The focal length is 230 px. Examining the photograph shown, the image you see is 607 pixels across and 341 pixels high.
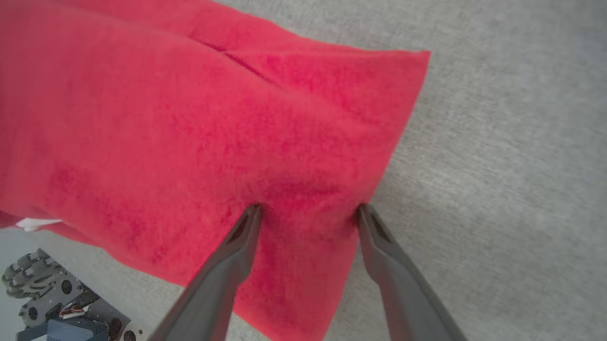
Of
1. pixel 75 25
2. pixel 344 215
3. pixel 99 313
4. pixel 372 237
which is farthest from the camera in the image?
pixel 99 313

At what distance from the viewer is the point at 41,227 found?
0.15 m

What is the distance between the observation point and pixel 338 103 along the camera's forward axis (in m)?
0.10

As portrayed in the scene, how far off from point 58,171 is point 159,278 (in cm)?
9.3

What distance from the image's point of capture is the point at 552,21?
3.97 inches

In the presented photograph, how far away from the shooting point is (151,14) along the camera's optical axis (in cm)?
12.7

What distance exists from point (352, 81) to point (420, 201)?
0.06 metres

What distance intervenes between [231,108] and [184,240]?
7.4cm

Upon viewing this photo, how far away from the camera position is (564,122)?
98 millimetres

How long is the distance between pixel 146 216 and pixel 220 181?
52 millimetres

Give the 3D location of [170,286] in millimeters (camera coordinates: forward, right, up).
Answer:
(141, -80, -71)

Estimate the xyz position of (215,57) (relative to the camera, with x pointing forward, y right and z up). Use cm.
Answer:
(11.4, -4.3, 5.6)

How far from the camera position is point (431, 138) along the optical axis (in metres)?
0.11

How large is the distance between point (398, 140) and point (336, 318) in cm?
9.3

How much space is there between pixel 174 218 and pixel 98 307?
1.283ft

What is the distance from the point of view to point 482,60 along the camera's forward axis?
10.4 cm

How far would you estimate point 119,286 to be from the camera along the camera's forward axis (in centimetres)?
15.3

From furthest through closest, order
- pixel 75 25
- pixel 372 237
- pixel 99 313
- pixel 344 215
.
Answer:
pixel 99 313 > pixel 75 25 > pixel 344 215 > pixel 372 237

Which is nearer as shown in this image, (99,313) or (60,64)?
(60,64)

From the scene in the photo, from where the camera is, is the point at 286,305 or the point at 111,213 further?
the point at 111,213

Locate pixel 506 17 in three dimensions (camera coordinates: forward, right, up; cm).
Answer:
(10.3, 9.5, 7.1)

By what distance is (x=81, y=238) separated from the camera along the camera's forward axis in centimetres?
14.8

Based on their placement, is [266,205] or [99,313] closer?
[266,205]
